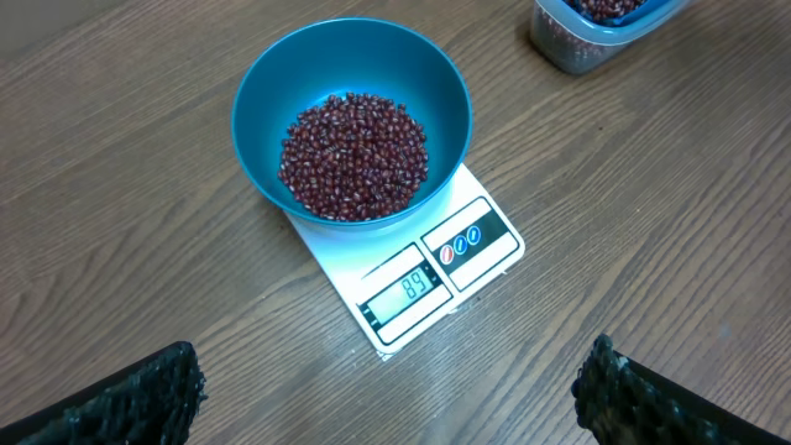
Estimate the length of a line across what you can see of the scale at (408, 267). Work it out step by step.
True size ~ 15.1 cm
Edge pixels: (336, 288), (483, 187)
Size in pixels = sqrt((483 - 336)**2 + (288 - 187)**2) = 178 px
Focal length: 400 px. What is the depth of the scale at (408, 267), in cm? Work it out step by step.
Distance from the camera = focal length * true size / size in pixels = 400 * 15.1 / 178 = 33.9 cm
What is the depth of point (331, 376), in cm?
31.5
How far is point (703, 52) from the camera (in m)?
0.434
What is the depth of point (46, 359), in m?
0.315
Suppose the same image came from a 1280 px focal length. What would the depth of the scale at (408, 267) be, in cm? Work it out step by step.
Distance from the camera = focal length * true size / size in pixels = 1280 * 15.1 / 178 = 108.6 cm
